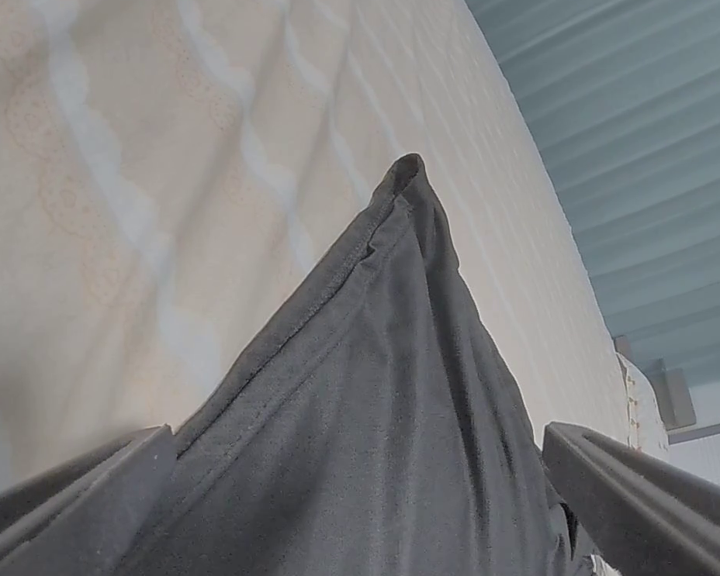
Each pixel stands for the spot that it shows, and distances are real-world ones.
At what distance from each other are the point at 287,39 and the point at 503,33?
1451 millimetres

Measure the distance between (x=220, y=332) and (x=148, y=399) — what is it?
35 mm

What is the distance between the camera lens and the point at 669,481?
59 millimetres

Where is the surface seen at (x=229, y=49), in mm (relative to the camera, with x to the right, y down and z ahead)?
(-65, -115, 170)

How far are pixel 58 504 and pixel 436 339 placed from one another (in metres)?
0.22

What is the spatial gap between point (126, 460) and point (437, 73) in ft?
1.68

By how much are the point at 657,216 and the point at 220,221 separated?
170.6 cm

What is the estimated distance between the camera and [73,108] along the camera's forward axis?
0.354ft

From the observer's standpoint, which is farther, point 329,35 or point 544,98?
point 544,98

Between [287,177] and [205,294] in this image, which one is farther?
[287,177]

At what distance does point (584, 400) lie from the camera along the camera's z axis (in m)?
0.65

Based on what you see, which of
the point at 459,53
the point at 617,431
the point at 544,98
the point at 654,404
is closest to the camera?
the point at 459,53

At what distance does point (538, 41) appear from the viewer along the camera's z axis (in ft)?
4.05

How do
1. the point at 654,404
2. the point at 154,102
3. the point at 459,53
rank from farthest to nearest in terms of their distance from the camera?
the point at 654,404 → the point at 459,53 → the point at 154,102

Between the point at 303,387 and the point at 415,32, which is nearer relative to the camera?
the point at 303,387

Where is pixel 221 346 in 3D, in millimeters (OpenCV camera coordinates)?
(-49, 21, 139)

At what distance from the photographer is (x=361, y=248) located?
22.3cm

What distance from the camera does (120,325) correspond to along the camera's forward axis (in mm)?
112

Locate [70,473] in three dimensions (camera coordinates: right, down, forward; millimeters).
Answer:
(-58, 39, 68)

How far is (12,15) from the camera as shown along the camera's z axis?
0.09m

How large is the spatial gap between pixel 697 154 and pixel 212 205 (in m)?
1.71

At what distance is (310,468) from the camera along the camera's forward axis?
14.7 centimetres

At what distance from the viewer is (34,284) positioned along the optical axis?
94mm
